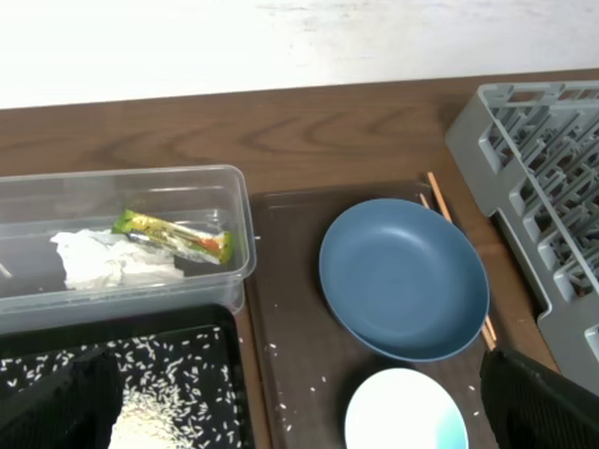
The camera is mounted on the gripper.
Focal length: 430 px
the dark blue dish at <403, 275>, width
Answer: about 20.2 cm
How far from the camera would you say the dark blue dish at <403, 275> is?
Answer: about 53.7 cm
